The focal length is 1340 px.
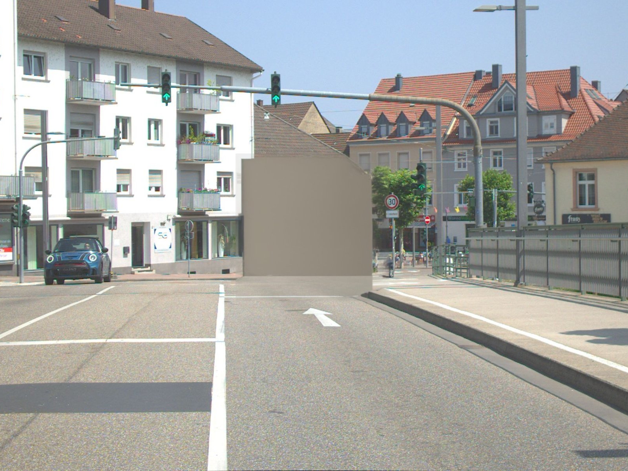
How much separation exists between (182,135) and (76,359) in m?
61.3

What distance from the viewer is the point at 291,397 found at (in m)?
11.7

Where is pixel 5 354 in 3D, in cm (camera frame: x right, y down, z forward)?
(-357, 137, 1558)

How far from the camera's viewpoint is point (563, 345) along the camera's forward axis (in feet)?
49.2

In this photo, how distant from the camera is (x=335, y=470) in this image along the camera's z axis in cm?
823

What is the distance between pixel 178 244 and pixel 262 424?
215 ft

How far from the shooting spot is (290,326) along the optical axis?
65.2 ft

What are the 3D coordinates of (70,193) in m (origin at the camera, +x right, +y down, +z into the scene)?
(-12.25, -2.11, 67.60)

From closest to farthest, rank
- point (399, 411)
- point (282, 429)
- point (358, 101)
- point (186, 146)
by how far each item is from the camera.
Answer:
point (282, 429), point (399, 411), point (358, 101), point (186, 146)

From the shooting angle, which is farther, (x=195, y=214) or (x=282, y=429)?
(x=195, y=214)

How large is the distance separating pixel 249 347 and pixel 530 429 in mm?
6571

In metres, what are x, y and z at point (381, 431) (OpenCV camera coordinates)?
(0.49, 1.41, 9.74)

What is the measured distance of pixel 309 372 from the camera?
13.6 metres

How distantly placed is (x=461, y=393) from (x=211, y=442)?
11.3 feet

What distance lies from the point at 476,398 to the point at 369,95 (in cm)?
2692

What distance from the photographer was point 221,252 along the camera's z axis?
258ft

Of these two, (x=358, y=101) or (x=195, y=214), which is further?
(x=195, y=214)

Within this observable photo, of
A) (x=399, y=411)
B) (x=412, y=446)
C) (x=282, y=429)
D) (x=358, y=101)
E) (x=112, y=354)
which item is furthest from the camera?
(x=358, y=101)

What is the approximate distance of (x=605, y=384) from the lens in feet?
38.4

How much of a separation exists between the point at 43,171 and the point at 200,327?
48.4m

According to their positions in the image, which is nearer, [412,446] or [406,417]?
[412,446]

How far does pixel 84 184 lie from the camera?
6843cm

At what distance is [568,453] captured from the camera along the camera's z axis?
896 cm
